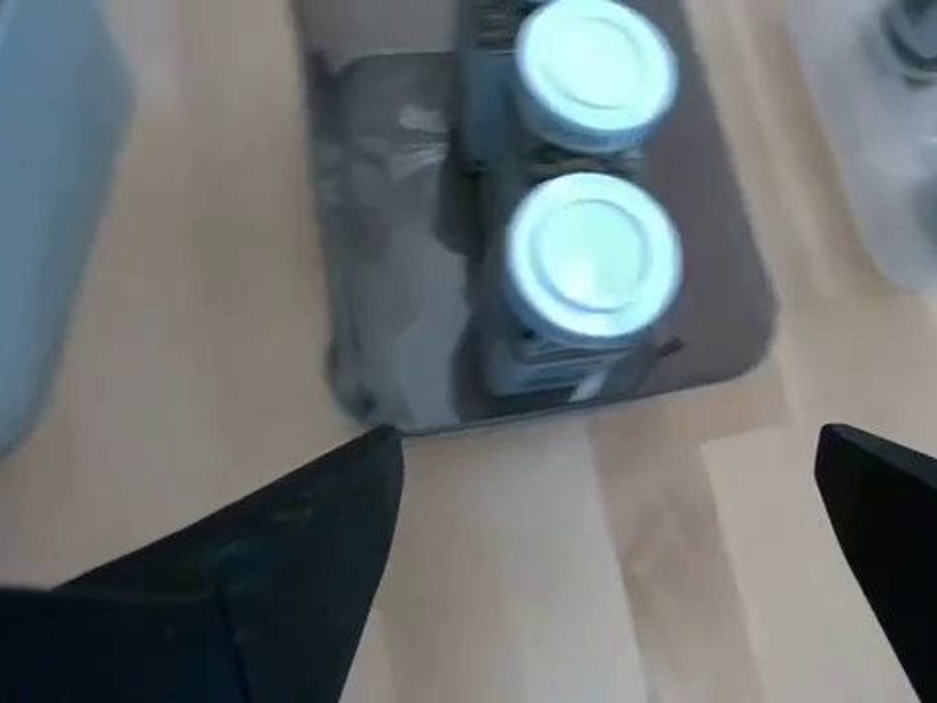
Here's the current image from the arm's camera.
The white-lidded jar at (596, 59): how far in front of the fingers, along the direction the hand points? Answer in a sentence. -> The forward distance from the fingertips along the approach axis to the white-lidded jar at (596, 59) is 10.3 cm.
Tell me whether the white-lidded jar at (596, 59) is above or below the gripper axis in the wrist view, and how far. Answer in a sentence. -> According to the wrist camera, the white-lidded jar at (596, 59) sits relative to the claw's center line at 7.0 cm up.
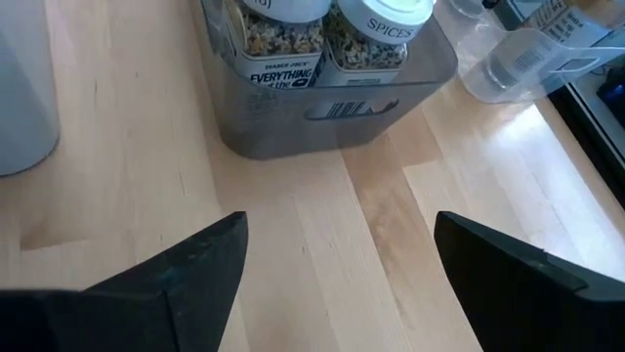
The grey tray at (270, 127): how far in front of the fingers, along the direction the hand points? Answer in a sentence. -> The forward distance from the fingertips along the approach axis to the grey tray is 7.8 cm.
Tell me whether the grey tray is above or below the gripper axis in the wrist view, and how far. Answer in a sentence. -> According to the wrist camera, the grey tray sits relative to the claw's center line at 1.9 cm up.
